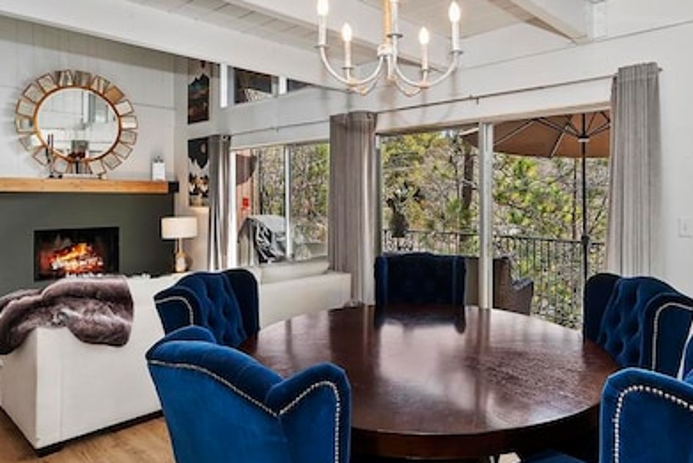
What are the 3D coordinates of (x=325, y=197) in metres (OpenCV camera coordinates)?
(-0.19, -0.36, 5.45)

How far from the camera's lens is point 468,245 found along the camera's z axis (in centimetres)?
408

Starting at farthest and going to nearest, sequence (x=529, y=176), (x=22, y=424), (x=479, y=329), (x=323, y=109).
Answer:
(x=323, y=109) > (x=529, y=176) > (x=22, y=424) > (x=479, y=329)

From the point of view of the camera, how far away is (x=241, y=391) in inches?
43.1

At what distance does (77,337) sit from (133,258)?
4.02m

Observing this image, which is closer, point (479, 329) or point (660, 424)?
point (660, 424)

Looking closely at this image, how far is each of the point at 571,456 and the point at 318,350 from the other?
938mm

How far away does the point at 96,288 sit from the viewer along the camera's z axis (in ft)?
10.3

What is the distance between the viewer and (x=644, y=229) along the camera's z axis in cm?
280

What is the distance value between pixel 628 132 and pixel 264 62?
8.50ft

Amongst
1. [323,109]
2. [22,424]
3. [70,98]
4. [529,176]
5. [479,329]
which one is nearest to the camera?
[479,329]

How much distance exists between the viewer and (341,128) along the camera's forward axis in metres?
4.69

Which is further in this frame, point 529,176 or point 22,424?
point 529,176

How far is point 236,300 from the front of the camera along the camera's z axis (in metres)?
2.45

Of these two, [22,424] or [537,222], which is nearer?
[22,424]

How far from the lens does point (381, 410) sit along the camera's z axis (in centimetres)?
144

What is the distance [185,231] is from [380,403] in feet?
17.7

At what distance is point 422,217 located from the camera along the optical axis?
14.6ft

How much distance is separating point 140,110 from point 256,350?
5.81 metres

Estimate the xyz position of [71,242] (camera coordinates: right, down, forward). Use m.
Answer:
(-3.12, 0.10, 6.51)

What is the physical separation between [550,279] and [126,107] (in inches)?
213

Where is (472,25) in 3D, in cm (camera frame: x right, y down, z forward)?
(88, -143, 349)

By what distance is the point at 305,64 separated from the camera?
13.8ft
